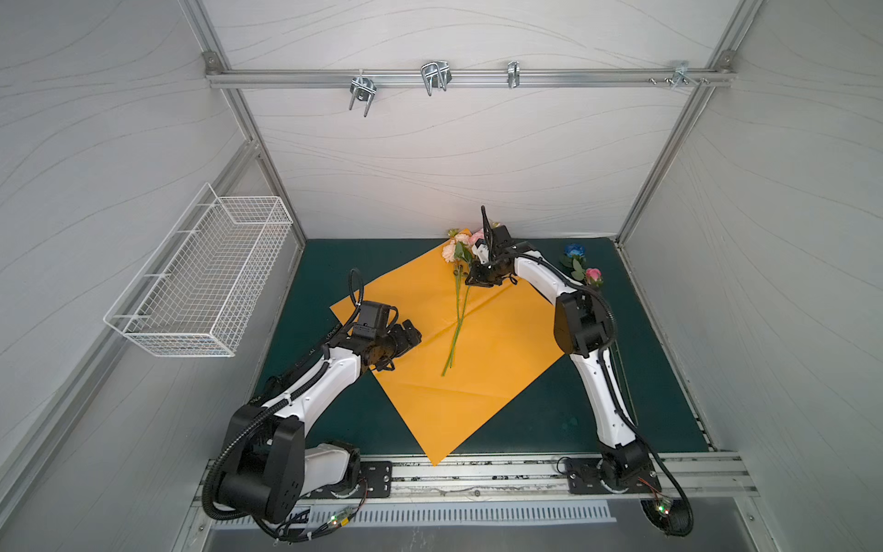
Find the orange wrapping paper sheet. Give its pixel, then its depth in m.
(478, 344), 1.033 m
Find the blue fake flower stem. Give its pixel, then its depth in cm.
(574, 258), 114.7 cm
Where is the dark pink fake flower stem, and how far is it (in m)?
(594, 276), 1.087 m
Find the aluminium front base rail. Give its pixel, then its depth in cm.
(479, 480), 76.5 cm
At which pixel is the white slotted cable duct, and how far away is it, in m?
(314, 515), 0.712 m
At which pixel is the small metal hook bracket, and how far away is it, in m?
(514, 78), 0.798 m
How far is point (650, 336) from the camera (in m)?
0.998
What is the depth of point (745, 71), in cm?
78.0
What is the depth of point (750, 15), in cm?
73.7
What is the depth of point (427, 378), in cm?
92.1
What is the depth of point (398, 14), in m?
0.744
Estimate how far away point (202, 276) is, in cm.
71.9
